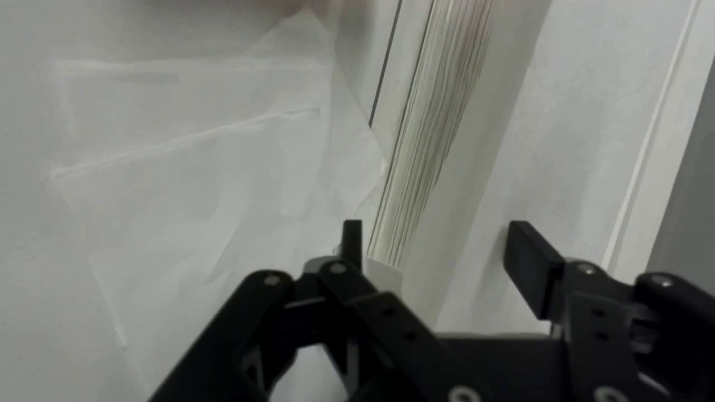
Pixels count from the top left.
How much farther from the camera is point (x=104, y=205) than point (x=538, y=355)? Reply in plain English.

Estimated 8.8 centimeters.

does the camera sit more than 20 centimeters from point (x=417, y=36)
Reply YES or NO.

YES

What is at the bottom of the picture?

Black gripper jaws

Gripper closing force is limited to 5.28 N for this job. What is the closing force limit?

The closing force limit is 5.28 N.

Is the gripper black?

Yes, it's black.

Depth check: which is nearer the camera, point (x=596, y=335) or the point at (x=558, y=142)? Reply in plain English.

Point (x=596, y=335) is in front.

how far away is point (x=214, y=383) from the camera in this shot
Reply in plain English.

Roughly 8.0 centimeters.

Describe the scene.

A black two-jawed gripper reaches in from the bottom of the view. Thin, white, creased sheets that look like paper or tissue lie on the left, next to a narrow stack of thin layers seen edge-on. A pale, flat surface fills the right side, with a grey area at the far right edge.

